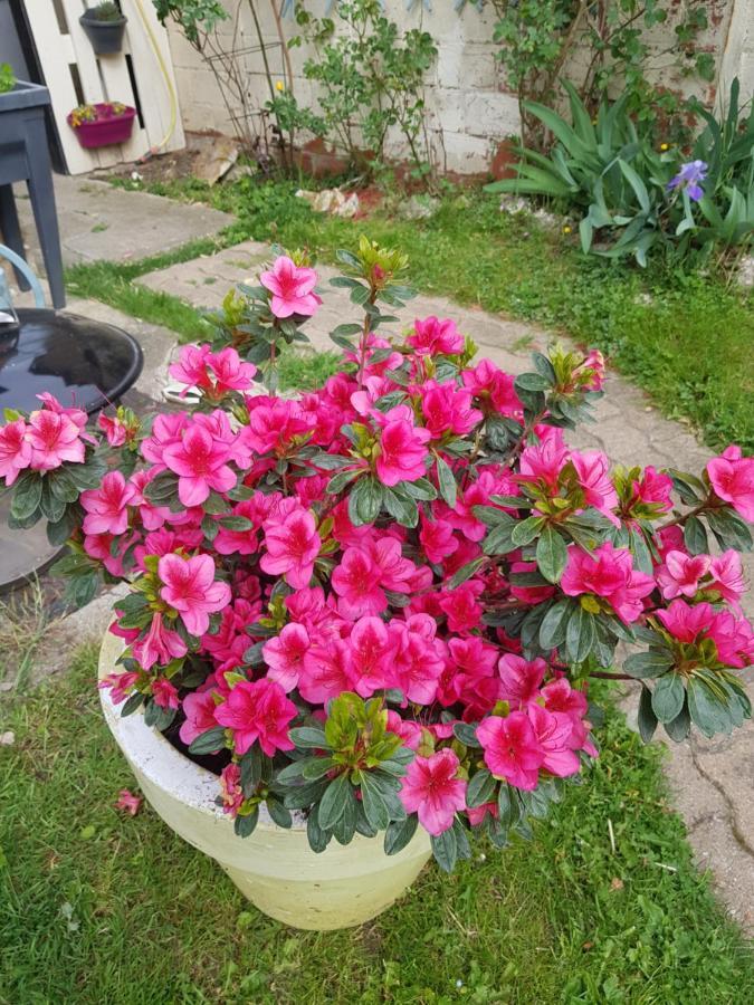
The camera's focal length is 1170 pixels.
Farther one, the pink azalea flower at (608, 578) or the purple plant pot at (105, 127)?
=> purple plant pot
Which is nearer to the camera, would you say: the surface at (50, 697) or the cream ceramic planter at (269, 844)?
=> cream ceramic planter at (269, 844)
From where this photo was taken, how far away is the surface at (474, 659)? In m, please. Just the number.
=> 1.091
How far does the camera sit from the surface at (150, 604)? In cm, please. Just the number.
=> 104.2
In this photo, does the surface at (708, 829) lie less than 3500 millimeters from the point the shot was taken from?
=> yes
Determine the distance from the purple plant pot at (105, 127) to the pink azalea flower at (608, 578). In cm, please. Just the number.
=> 298.6
